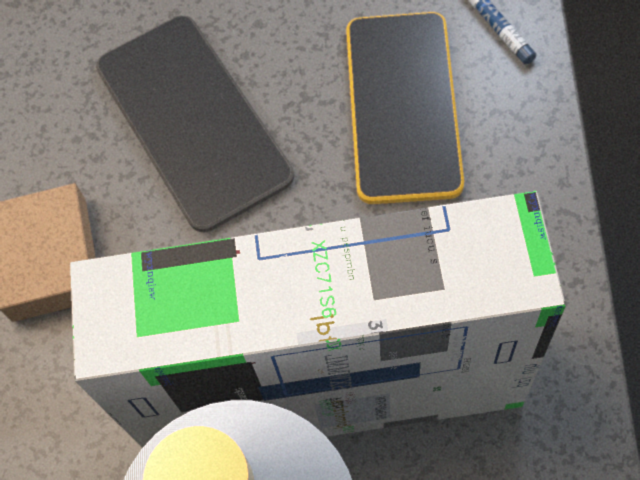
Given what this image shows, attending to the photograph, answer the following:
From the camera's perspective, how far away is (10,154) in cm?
70.2

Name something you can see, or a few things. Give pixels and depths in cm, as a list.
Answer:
- box [326, 319]: 45.5 cm

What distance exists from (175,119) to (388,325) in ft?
0.981

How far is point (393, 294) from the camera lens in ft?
1.502

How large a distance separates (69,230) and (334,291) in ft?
0.820

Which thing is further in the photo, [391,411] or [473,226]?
[391,411]

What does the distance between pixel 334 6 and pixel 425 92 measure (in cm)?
10.1

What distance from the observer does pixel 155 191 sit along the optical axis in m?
0.682

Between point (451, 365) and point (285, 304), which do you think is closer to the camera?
point (285, 304)

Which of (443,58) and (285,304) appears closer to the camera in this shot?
(285,304)

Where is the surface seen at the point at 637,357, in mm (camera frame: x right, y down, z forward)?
(490, 181, 1583)

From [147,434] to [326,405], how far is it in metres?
0.097

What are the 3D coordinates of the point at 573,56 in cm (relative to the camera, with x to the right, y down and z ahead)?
(44.8, -32.4, 181.3)

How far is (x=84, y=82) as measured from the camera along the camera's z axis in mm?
722

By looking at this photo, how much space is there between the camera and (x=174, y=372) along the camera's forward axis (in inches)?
18.12

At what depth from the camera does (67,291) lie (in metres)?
0.630

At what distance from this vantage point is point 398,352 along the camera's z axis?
478 mm

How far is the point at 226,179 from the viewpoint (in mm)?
673
